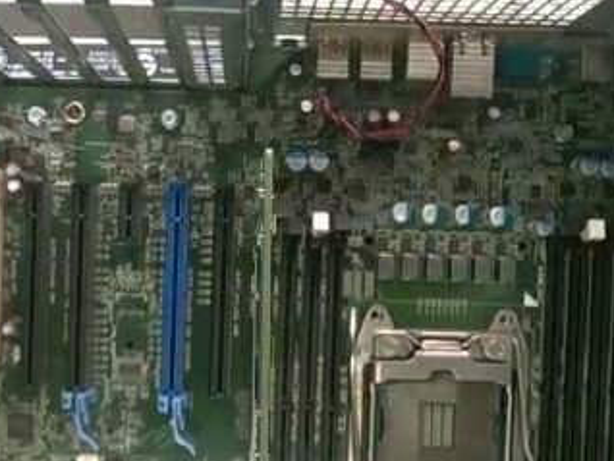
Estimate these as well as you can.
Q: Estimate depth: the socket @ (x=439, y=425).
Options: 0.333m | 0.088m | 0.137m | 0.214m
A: 0.333m
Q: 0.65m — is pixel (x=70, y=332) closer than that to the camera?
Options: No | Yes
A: Yes
